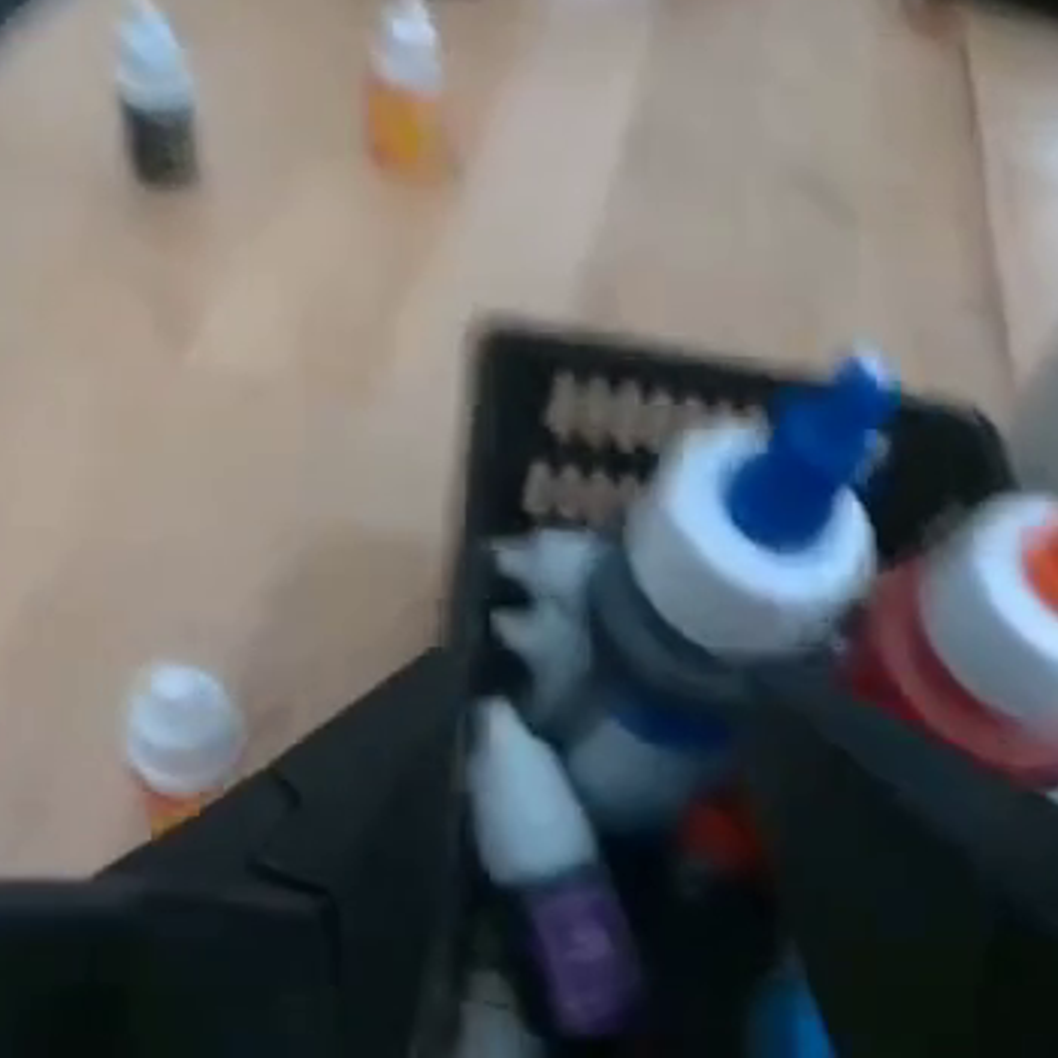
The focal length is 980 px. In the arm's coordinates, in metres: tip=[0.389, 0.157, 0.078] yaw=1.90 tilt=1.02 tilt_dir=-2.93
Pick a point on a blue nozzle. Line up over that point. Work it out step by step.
Blue nozzle: at (784, 488)
Going straight down, the gripper lands at: (559, 798)
Offset right in the image ≈ 0.019 m
Offset up in the image ≈ 0.023 m
Image right, in the arm's axes = (cos(yaw), sin(yaw)) = (cos(1.90), sin(1.90)) = (-0.323, 0.946)
Image up, in the arm's axes = (-sin(yaw), cos(yaw)) = (-0.946, -0.323)
Move = offset right * image right + offset up * image up = 0.019 * (-0.323, 0.946) + 0.023 * (-0.946, -0.323) = (-0.028, 0.011) m
Goal = tip + move = (0.389, 0.157) + (-0.028, 0.011) = (0.361, 0.168) m
Length of the move = sqrt((-0.028)^2 + 0.011^2) = 0.030 m
Lined up already (within 0.02 m)? 0.030 >= 0.02, so no
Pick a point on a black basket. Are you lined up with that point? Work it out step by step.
Black basket: at (581, 394)
Going straight down, the gripper lands at: (559, 798)
Offset right in the image ≈ 0.009 m
Offset up in the image ≈ 0.090 m
Image right, in the arm's axes = (cos(yaw), sin(yaw)) = (cos(1.90), sin(1.90)) = (-0.323, 0.946)
Image up, in the arm's axes = (-sin(yaw), cos(yaw)) = (-0.946, -0.323)
Move = offset right * image right + offset up * image up = 0.009 * (-0.323, 0.946) + 0.090 * (-0.946, -0.323) = (-0.088, -0.021) m
Goal = tip + move = (0.389, 0.157) + (-0.088, -0.021) = (0.301, 0.136) m
Length of the move = sqrt((-0.088)^2 + (-0.021)^2) = 0.090 m
Lined up (within 0.02 m)? 0.090 >= 0.02, so no
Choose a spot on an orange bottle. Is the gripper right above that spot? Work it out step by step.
Orange bottle: at (406, 64)
Going straight down, the gripper lands at: (559, 798)
Offset right in the image ≈ -0.038 m
Offset up in the image ≈ 0.222 m
Image right, in the arm's axes = (cos(yaw), sin(yaw)) = (cos(1.90), sin(1.90)) = (-0.323, 0.946)
Image up, in the arm's axes = (-sin(yaw), cos(yaw)) = (-0.946, -0.323)
Move = offset right * image right + offset up * image up = -0.038 * (-0.323, 0.946) + 0.222 * (-0.946, -0.323) = (-0.198, -0.108) m
Goal = tip + move = (0.389, 0.157) + (-0.198, -0.108) = (0.191, 0.049) m
Length of the move = sqrt((-0.198)^2 + (-0.108)^2) = 0.226 m
Lined up (within 0.02 m)? 0.226 >= 0.02, so no
